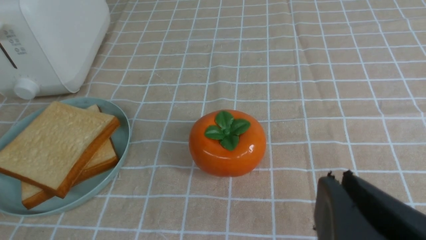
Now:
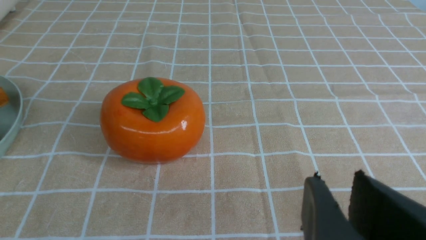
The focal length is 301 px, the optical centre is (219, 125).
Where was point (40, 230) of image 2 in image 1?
[154, 224]
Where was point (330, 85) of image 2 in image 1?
[379, 101]
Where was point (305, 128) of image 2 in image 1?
[352, 146]
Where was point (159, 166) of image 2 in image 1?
[231, 177]
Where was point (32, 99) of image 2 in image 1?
[133, 120]
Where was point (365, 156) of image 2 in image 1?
[403, 173]
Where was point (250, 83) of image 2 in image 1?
[304, 100]
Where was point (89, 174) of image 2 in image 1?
[182, 183]
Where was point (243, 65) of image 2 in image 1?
[298, 82]
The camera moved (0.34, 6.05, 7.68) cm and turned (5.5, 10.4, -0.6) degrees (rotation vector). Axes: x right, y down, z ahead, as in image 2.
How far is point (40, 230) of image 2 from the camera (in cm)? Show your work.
In image 1: (154, 224)
Lens distortion: small
Without the rotation = (154, 224) rotated by (-5.5, -10.4, 0.6) degrees = (89, 263)
Shift in x = 89 - 40 = 49 px
Pixels from centre = 89 - 219 = -130 px
Depth = (focal length · move right - pixels from centre · move ahead) / shift = (301 · 0.34 - (-130) · 7.68) / 49 = (102.34 - (-998.4)) / 49 = 1100.74 / 49 = 22.5 cm
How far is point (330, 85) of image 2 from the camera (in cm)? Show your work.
In image 1: (379, 101)
Lens distortion: small
Without the rotation = (379, 101) rotated by (-5.5, -10.4, 0.6) degrees = (314, 132)
Shift in y = 132 - 85 = 47 px
Pixels from centre = 132 - 125 = 7 px
Depth = (focal length · move down - pixels from centre · move ahead) / shift = (301 · 6.05 - 7 · 7.68) / 47 = (1821.05 - 53.76) / 47 = 1767.29 / 47 = 37.6 cm
